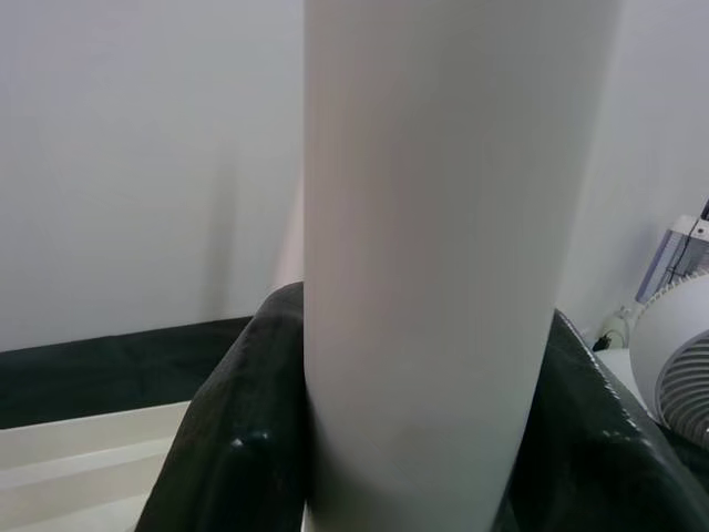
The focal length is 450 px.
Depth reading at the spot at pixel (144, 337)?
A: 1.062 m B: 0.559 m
B
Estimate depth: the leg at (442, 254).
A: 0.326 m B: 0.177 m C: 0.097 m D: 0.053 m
D
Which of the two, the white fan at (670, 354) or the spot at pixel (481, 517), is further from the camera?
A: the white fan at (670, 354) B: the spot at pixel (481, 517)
A
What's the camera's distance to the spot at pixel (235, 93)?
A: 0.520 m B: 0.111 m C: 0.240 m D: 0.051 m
A
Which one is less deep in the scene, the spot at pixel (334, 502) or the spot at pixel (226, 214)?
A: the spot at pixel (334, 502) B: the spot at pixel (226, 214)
A
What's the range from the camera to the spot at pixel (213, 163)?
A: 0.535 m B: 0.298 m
A
